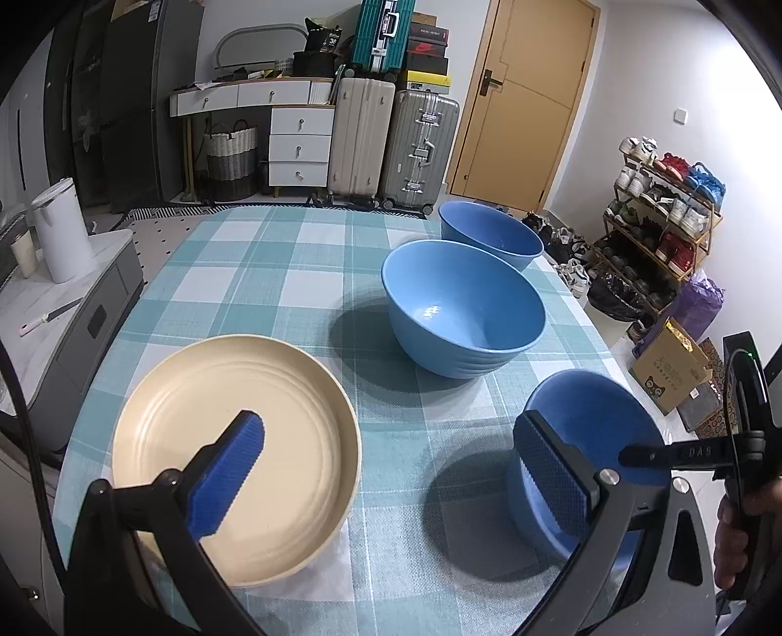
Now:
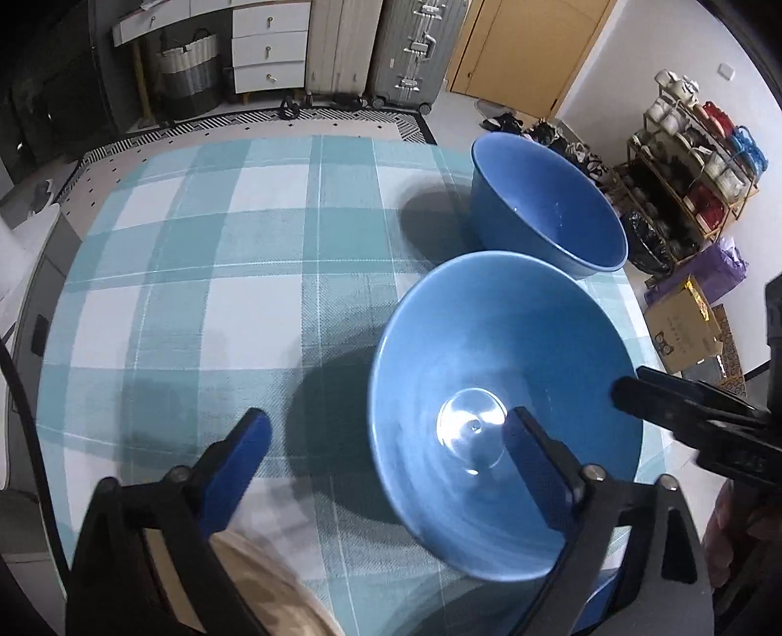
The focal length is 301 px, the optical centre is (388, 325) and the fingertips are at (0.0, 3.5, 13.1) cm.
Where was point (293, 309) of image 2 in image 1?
[337, 286]
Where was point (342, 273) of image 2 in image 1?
[367, 274]
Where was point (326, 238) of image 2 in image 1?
[357, 259]
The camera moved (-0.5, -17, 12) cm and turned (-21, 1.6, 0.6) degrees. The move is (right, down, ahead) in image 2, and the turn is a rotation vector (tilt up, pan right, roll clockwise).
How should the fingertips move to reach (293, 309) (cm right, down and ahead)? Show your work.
Match in image 1: (337, 286)
Lens distortion: small
With the camera's turn undone = (337, 286) rotated by (21, -1.6, -0.6) degrees = (320, 162)
Parallax in y = 162 - 309 = -147 px
Pixels from centre = 162 - 325 = -163 px
Depth = (focal length · move down - pixels from centre · move ahead) / parallax = (301 · (-17) - (-163) · 12) / (-147) = (-5117 - (-1956)) / (-147) = -3161 / (-147) = 21.5 cm
Right of the camera ≈ -7.0 cm
Down from the camera ≈ -1.2 cm
From the fingertips = (right, down, depth) - fingertips = (-7.0, -1.2, 21.5) - (0.0, 3.5, 13.1) = (-7.0, -4.7, 8.4) cm
Between the fingers? no
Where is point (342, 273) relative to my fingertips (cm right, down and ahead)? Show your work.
Match in image 1: (367, 274)
Lens distortion: small
With the camera's turn undone = (367, 274) rotated by (21, -1.6, -0.6) degrees = (353, 147)
Parallax in y = 147 - 273 = -126 px
Pixels from centre = 147 - 325 = -178 px
Depth = (focal length · move down - pixels from centre · move ahead) / parallax = (301 · (-17) - (-178) · 12) / (-126) = (-5117 - (-2136)) / (-126) = -2981 / (-126) = 23.7 cm
Right of the camera = (x - centre x) · depth / focal length = (342 - 388) · 23.7 / 301 = -3.6 cm
Down from the camera = (y - centre y) · depth / focal length = (273 - 325) · 23.7 / 301 = -4.1 cm
From the fingertips = (right, down, depth) - fingertips = (-3.6, -4.1, 23.7) - (0.0, 3.5, 13.1) = (-3.6, -7.6, 10.6) cm
Between the fingers? no
